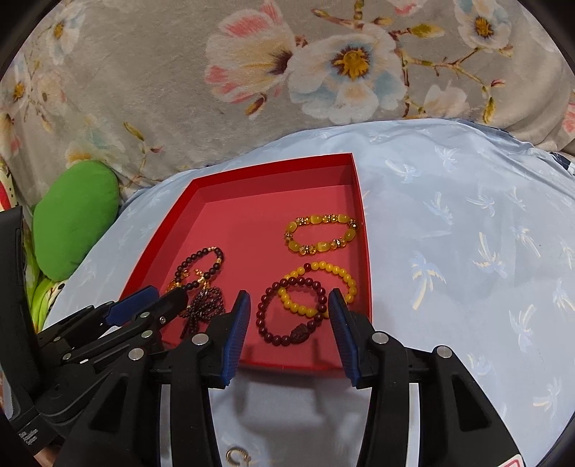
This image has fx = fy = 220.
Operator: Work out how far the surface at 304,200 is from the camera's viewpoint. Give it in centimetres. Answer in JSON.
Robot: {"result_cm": 28.6}
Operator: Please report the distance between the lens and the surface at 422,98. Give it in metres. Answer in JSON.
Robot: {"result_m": 0.320}
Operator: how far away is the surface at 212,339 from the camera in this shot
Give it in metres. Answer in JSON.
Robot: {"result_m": 0.077}
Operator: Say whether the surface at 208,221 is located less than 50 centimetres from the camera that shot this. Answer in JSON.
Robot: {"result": true}
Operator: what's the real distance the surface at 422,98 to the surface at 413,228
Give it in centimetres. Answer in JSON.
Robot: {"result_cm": 32.4}
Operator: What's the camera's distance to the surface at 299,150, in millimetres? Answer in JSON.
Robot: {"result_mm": 330}
